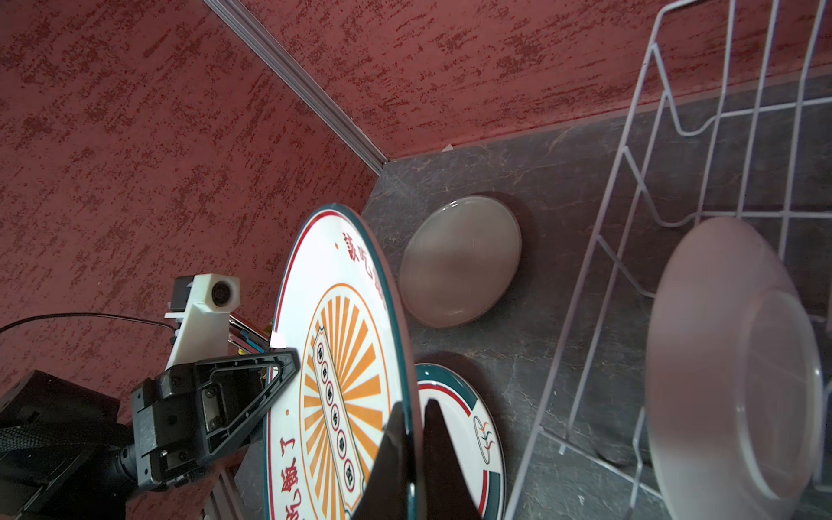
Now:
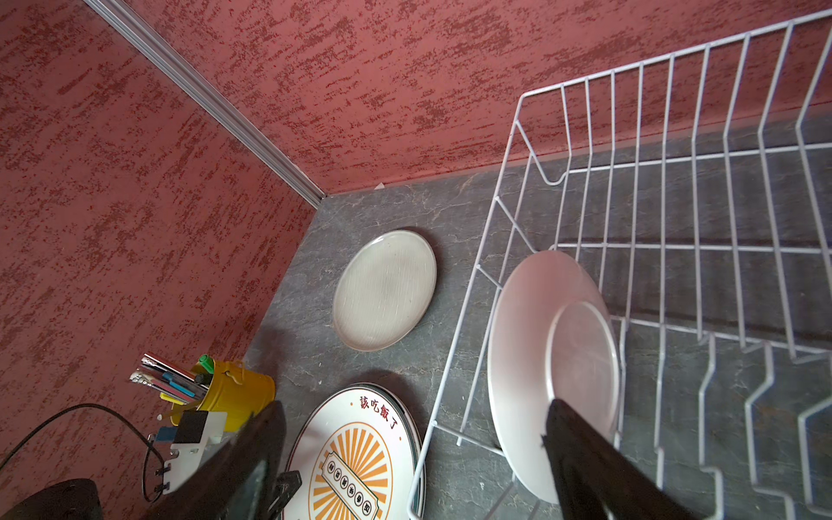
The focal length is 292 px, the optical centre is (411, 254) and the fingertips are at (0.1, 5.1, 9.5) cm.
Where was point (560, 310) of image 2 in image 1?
[760, 302]
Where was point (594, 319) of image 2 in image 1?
[792, 317]
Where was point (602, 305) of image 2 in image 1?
[799, 299]
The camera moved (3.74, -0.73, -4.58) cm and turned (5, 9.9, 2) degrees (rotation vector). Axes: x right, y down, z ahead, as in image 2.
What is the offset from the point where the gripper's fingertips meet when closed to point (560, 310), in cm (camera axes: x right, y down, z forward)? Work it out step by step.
In image 1: (760, 302)
Lens distortion: small
Without the rotation = (760, 302) rotated by (-5, -9.9, -2) degrees = (663, 309)
Parallax in x = 663 − 560 = 103 px
Pixels from centre = 663 − 411 = 252 px
Depth = (focal length × move right − pixels from centre × move ahead) ÷ parallax = (292 × 3.74 − 252 × (-4.58)) ÷ 103 = (1092.08 − (-1154.16)) ÷ 103 = 2246.24 ÷ 103 = 21.8 cm
Right of the camera ≈ 11.2 cm
Down from the camera ≈ 3.9 cm
From the fingertips = (right, down, depth) − fingertips = (11.2, 3.9, 21.8) − (0.1, 5.1, 9.5) = (11.1, -1.2, 12.3) cm
Between the fingers? no
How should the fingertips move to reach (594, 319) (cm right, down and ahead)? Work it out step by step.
In image 1: (792, 317)
Lens distortion: small
Without the rotation = (792, 317) rotated by (-5, -9.9, -2) degrees = (687, 320)
Parallax in x = 687 − 594 = 93 px
Pixels from centre = 687 − 411 = 276 px
Depth = (focal length × move right − pixels from centre × move ahead) ÷ parallax = (292 × 3.74 − 276 × (-4.58)) ÷ 93 = (1092.08 − (-1264.08)) ÷ 93 = 2356.16 ÷ 93 = 25.3 cm
Right of the camera ≈ 15.9 cm
Down from the camera ≈ 5.2 cm
From the fingertips = (right, down, depth) − fingertips = (15.9, 5.2, 25.3) − (0.1, 5.1, 9.5) = (15.8, 0.1, 15.8) cm
Between the fingers? no
